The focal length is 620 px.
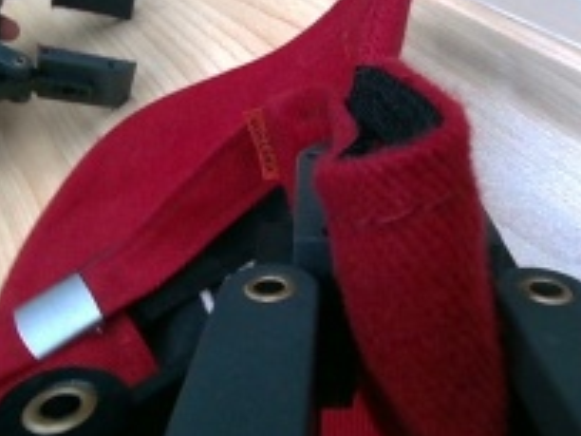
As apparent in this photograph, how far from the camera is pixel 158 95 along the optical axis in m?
0.285

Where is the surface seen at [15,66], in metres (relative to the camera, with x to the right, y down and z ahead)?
(-0.108, -0.060, 0.246)

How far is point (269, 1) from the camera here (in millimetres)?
291

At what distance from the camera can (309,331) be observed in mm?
70

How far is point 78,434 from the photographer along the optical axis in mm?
59

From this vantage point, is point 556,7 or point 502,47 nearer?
point 556,7

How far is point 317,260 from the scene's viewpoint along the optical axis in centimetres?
8.6

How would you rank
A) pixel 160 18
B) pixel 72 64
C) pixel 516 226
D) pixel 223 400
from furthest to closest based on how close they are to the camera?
pixel 160 18 > pixel 72 64 > pixel 516 226 > pixel 223 400

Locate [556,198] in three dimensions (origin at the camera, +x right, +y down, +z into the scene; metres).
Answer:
(0.083, -0.006, 0.189)

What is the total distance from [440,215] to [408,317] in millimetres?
12

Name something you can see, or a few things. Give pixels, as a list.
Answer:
- small silver metal clasp (58,314)

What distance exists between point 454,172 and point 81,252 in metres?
0.177

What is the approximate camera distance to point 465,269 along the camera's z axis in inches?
2.79

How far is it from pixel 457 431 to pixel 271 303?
0.026 metres

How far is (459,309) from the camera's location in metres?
0.071

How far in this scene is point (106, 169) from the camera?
0.232 meters

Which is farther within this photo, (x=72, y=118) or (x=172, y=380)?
(x=72, y=118)

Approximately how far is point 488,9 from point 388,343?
20.2 centimetres
